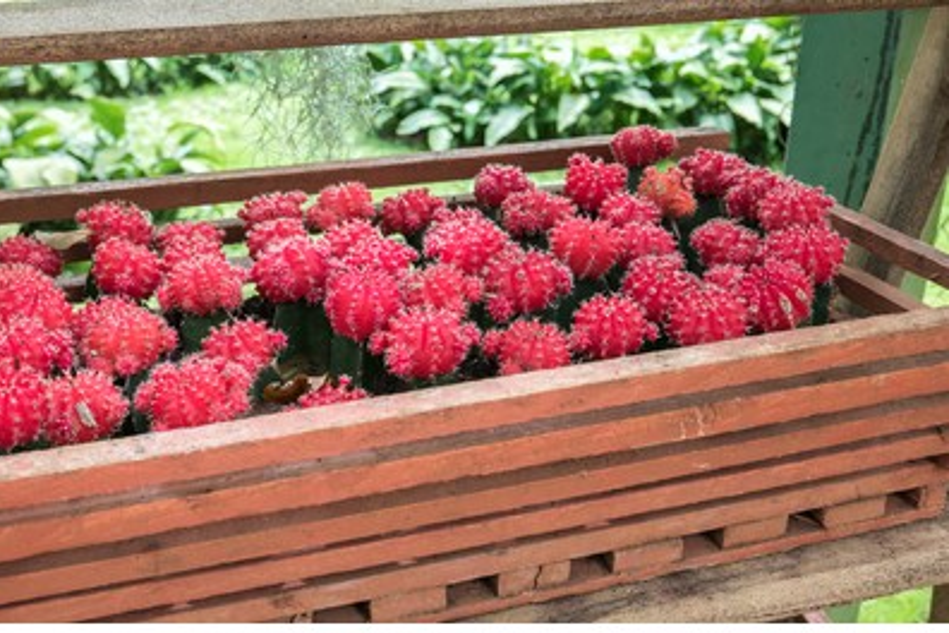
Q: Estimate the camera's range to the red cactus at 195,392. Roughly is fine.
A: The camera is 88 cm from the red cactus at 195,392.
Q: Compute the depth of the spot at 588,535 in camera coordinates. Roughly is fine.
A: Estimated at 92 cm.
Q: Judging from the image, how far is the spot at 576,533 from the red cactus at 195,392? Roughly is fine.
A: 22 cm or so.
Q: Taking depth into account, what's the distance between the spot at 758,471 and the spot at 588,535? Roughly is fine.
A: About 10 cm, straight-line.
